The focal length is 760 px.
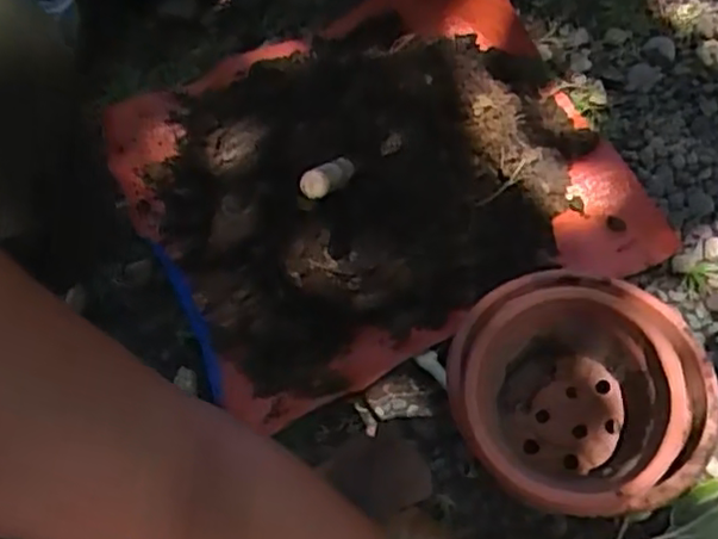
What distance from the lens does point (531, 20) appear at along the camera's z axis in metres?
1.01

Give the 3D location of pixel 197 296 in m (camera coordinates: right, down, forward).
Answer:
(-0.166, 0.027, 0.781)

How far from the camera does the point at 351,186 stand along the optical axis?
715 mm

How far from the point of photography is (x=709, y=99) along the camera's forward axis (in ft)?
3.03

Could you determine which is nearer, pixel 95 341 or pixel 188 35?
pixel 95 341

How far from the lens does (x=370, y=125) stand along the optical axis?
2.623ft

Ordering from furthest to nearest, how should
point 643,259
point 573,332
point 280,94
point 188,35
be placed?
point 188,35 → point 280,94 → point 643,259 → point 573,332

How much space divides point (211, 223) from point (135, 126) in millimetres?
211

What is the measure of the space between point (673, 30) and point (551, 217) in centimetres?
35.4

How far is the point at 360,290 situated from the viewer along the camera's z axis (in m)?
0.75

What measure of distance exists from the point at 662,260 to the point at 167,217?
1.760 ft

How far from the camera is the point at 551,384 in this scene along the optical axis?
2.140 feet

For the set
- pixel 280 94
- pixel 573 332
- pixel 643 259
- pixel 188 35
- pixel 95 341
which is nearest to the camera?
pixel 95 341

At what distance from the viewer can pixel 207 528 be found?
266mm

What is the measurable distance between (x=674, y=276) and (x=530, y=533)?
0.31m

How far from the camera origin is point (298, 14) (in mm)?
1023

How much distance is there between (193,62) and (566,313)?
25.98 inches

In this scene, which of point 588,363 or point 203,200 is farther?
point 203,200

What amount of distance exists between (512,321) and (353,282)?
0.710 ft

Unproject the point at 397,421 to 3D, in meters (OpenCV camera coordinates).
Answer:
(0.036, 0.144, 0.725)

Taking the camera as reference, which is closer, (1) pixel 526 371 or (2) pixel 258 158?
(1) pixel 526 371

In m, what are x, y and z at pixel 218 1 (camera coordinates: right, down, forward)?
(-0.192, -0.366, 1.046)

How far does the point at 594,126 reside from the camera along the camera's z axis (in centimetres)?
89.4
